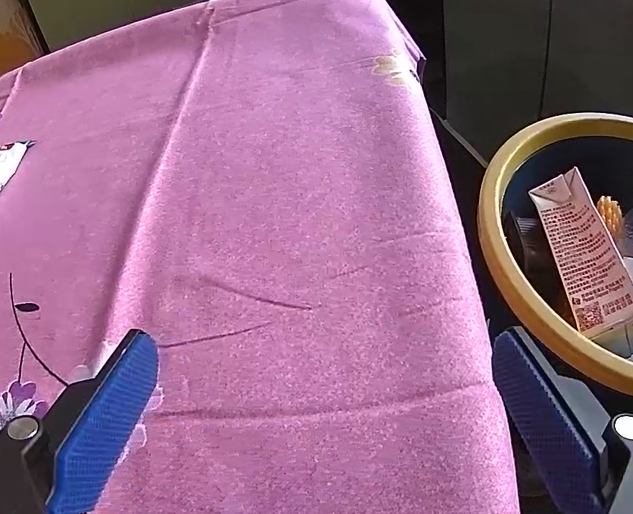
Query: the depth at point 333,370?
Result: 15.7 cm.
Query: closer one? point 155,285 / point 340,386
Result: Point 340,386.
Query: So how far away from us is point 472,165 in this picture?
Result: 118.6 cm.
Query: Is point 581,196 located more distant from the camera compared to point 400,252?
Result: Yes.
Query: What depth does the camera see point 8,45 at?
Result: 117.3 cm.
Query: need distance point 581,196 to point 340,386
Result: 19.3 cm.
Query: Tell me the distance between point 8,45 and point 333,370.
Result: 170.2 cm.
